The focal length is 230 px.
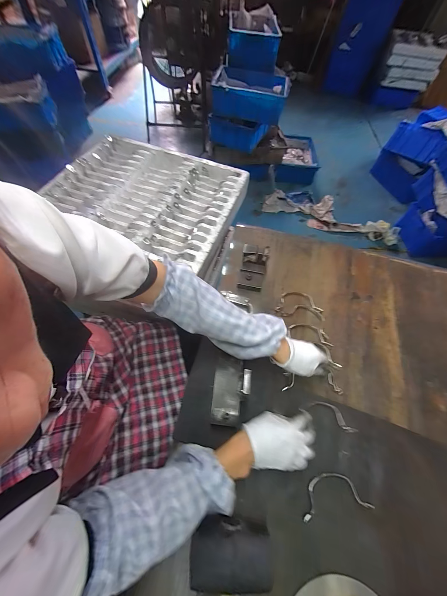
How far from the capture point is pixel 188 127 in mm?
2097

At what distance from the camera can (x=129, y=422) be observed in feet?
1.532

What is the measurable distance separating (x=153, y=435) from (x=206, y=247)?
0.444 meters

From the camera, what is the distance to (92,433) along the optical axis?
407 mm

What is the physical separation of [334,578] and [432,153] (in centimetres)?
218.9

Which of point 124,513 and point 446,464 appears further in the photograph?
point 446,464

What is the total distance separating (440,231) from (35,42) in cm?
301.9

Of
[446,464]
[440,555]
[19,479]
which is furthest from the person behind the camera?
[446,464]

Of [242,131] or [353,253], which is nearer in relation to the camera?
[353,253]

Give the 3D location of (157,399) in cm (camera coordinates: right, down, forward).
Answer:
(-14.6, 22.3, 50.7)

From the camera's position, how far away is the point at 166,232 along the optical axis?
0.669m

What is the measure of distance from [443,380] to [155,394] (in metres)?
0.649

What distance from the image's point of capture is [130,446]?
0.444m

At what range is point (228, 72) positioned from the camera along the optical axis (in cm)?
157.0

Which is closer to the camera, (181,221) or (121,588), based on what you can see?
(121,588)

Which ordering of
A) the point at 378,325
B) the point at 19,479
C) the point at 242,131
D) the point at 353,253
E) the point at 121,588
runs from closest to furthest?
the point at 19,479 → the point at 121,588 → the point at 378,325 → the point at 353,253 → the point at 242,131

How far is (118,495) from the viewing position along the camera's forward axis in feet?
1.027

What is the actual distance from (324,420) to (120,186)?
2.700 feet

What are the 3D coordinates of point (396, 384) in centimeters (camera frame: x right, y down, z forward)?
(38.2, 19.1, 51.2)

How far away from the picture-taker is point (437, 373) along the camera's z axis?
0.529 metres

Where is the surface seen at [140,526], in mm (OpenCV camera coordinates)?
(-107, 297, 300)

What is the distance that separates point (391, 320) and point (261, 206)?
4.709ft

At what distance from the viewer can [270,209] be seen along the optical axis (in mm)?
1800
